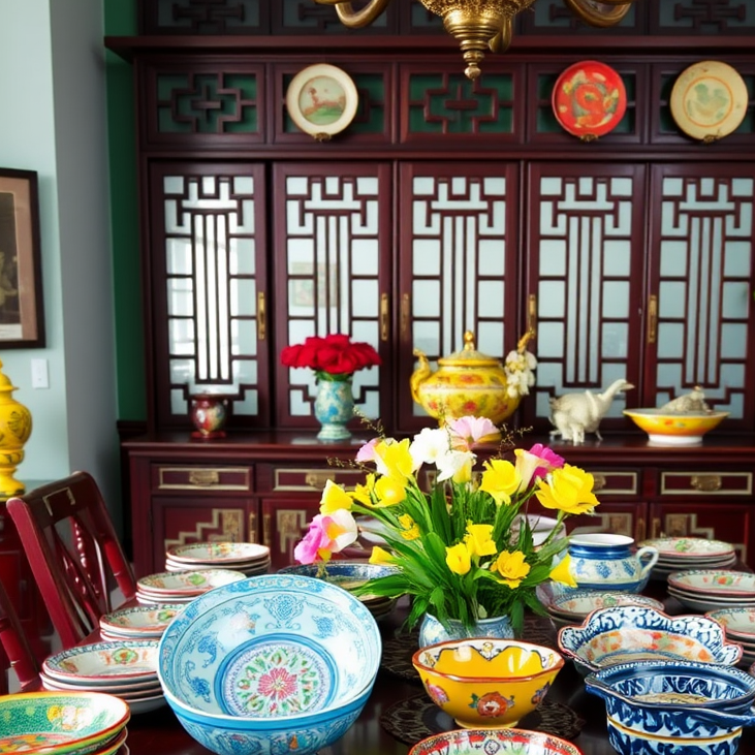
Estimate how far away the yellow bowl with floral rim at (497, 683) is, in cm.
136.8
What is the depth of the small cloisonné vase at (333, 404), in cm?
393.8
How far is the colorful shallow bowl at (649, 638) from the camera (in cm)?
165.5
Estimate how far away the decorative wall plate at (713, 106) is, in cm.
395.5
